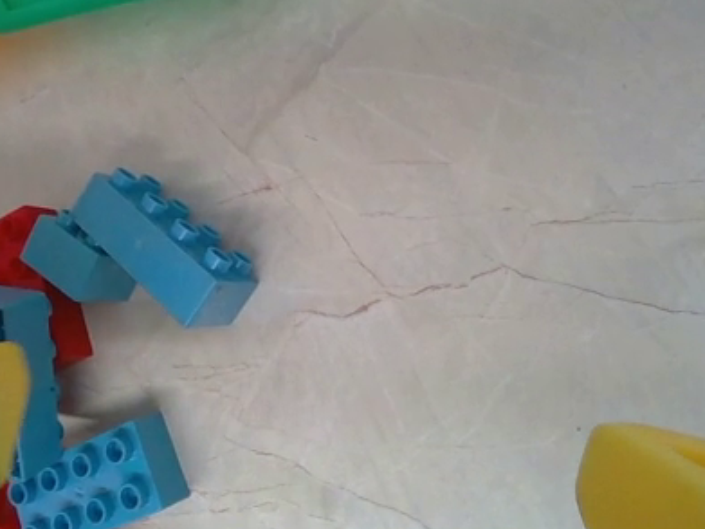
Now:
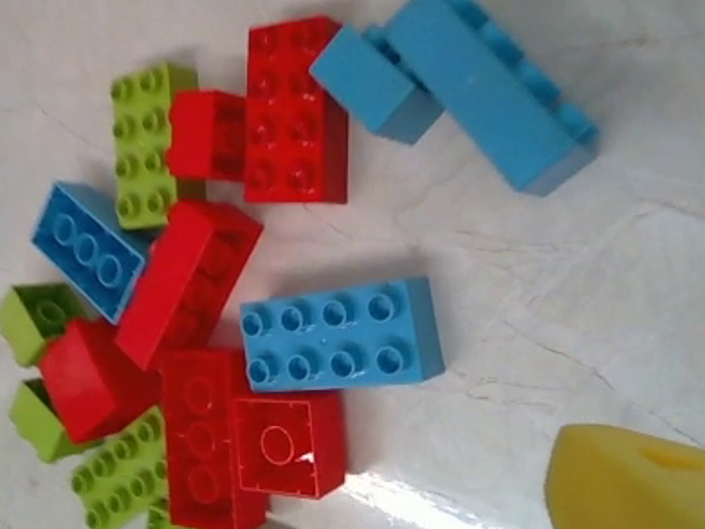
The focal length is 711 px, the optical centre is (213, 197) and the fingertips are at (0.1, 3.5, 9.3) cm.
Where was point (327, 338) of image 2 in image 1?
[82, 489]
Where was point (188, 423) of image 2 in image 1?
out of view
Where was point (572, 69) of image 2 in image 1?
[227, 217]
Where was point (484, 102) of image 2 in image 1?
[151, 259]
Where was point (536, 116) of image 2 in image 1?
[190, 264]
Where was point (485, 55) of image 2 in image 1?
[145, 222]
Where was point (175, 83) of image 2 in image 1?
out of view
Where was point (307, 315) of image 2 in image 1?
[62, 472]
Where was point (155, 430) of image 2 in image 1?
out of view
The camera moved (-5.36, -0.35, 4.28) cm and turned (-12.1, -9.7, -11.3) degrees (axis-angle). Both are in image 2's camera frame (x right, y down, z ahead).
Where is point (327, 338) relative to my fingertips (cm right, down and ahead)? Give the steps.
Match in image 1: (82, 489)
Lens distortion: small
With the camera's turn undone = (82, 489) rotated by (12.1, 9.7, 11.3) degrees = (171, 305)
Shift in x = 171 - 327 = -156 px
Pixels from centre = 171 - 213 = -42 px
Depth = (focal length * move right - pixels from centre * move ahead) / shift = (711 * (-5.36) - (-42) * 4.28) / (-156) = (-3810.96 - (-179.76)) / (-156) = -3631.2 / (-156) = 23.3 cm
Right of the camera = (x - centre x) * depth / focal length = (327 - 213) * 23.3 / 711 = 3.7 cm
Down from the camera = (y - centre y) * depth / focal length = (338 - 197) * 23.3 / 711 = 4.6 cm
Offset = (right, down, depth) - fingertips = (3.7, 4.6, 23.3) - (0.1, 3.5, 9.3) = (3.6, 1.1, 14.0) cm
Between the fingers? no
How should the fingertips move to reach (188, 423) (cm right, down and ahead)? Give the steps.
Match in image 1: out of view, so can't triangulate
Depth ≈ 26.4 cm
Right of the camera = (x - centre x) * depth / focal length = (188 - 213) * 26.4 / 711 = -0.9 cm
Down from the camera = (y - centre y) * depth / focal length = (423 - 197) * 26.4 / 711 = 8.4 cm
Offset = (right, down, depth) - fingertips = (-0.9, 8.4, 26.4) - (0.1, 3.5, 9.3) = (-1.0, 4.9, 17.1) cm
Between the fingers? no
